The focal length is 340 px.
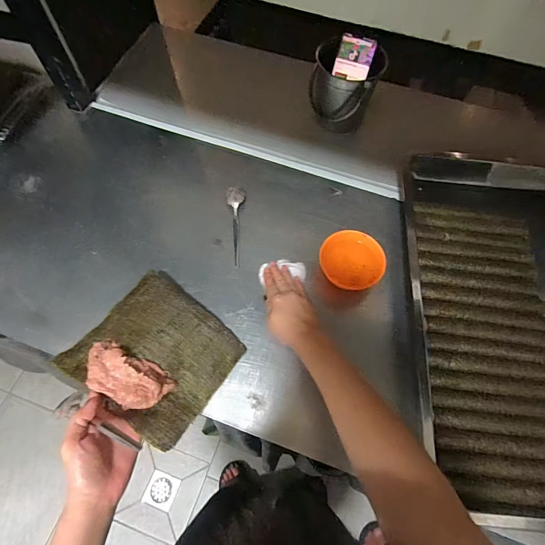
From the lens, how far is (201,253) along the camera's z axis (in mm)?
608

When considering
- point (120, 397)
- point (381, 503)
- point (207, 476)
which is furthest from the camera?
point (207, 476)

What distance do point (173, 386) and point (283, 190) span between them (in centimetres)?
41.0

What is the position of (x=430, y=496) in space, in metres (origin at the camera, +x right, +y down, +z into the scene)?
(0.134, 0.190, 0.286)

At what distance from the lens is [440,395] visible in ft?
1.58

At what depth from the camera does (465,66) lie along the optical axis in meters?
0.68

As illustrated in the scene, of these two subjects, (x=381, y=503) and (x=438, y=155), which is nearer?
(x=381, y=503)

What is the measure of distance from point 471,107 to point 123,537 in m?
1.53

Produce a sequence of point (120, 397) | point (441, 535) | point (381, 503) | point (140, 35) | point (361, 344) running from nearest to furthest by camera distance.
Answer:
1. point (441, 535)
2. point (381, 503)
3. point (120, 397)
4. point (361, 344)
5. point (140, 35)

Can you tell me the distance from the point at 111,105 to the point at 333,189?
53.0 centimetres

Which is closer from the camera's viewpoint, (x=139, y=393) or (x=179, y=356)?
(x=139, y=393)

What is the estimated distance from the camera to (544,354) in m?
0.51

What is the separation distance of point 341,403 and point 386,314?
24.2cm

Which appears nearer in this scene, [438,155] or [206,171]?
[206,171]

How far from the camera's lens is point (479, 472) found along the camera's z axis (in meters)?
0.45

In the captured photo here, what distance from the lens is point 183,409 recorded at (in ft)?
1.49

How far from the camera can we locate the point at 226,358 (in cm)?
51.5

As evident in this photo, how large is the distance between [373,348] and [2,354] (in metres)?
1.28

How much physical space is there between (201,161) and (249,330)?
0.36 m

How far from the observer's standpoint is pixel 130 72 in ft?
2.60

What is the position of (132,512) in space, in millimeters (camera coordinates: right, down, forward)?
(-463, 792, 1117)

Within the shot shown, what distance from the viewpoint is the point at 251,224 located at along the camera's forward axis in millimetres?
635

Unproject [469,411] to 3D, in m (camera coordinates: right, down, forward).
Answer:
(0.277, 0.196, 0.476)
